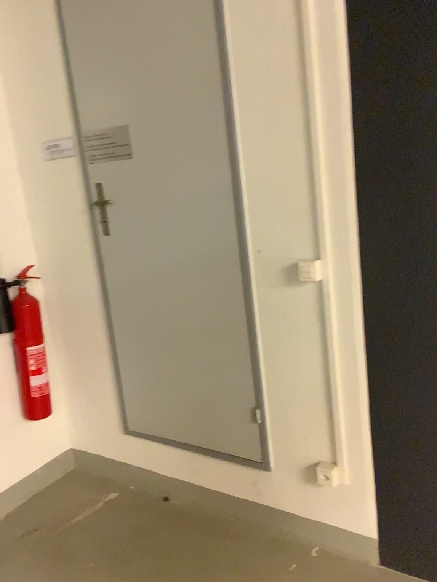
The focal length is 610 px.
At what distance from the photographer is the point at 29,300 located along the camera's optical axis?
2.86 meters

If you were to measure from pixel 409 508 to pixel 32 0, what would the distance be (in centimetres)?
259

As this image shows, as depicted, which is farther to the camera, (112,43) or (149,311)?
(149,311)

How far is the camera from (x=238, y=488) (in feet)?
8.60

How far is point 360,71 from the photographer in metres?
1.88

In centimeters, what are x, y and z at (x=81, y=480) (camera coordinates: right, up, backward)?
(-71, -98, -314)

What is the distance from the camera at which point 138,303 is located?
8.81 feet

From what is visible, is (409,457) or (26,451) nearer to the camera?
(409,457)

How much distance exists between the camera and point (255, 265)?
228 centimetres

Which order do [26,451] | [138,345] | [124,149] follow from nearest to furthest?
[124,149] < [138,345] < [26,451]

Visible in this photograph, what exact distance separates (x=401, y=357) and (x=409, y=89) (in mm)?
852

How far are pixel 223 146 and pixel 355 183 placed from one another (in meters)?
0.52

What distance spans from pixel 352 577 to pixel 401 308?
1019mm

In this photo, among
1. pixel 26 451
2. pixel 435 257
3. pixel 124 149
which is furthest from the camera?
pixel 26 451

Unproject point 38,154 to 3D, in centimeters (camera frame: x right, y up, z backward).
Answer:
(-86, 65, -290)

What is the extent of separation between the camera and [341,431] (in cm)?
221

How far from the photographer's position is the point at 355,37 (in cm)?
186

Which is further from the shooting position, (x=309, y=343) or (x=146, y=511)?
(x=146, y=511)

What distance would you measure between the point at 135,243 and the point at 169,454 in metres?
1.00

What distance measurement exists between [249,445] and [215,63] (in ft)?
4.88

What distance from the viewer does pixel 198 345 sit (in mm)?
2527

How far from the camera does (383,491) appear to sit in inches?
85.7

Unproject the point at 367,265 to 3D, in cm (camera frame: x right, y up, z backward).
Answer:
(50, 8, -202)
